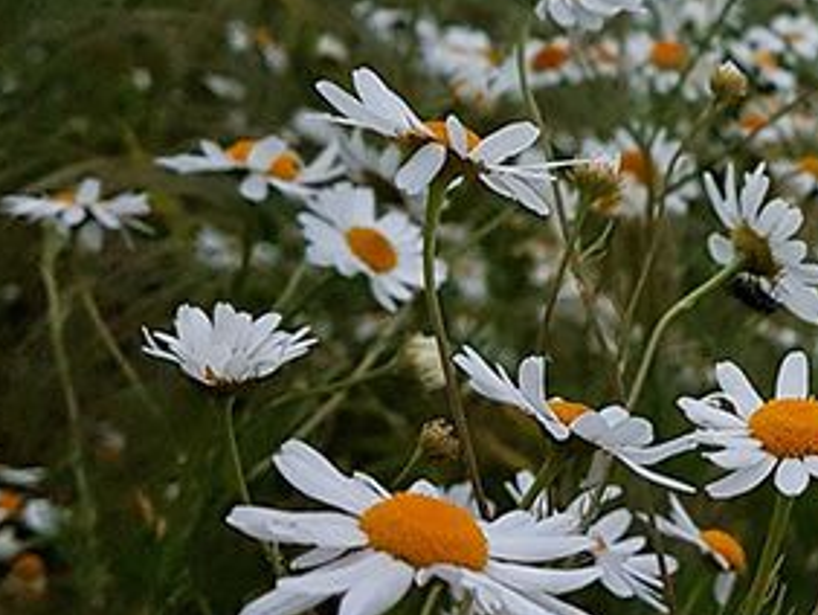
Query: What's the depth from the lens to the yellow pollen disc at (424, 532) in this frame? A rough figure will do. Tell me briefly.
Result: Approximately 338 mm.
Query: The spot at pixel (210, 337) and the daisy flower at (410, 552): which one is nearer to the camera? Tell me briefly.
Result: It's the daisy flower at (410, 552).
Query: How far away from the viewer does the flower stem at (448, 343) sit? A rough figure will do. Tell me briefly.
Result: Somewhere near 379 mm.
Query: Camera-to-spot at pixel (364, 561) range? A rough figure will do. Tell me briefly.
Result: Approximately 332 mm.
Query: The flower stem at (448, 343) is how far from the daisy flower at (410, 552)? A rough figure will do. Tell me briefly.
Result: Straight line: 48 mm.
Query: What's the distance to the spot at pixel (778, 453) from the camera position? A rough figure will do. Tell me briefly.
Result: The depth is 368 mm.
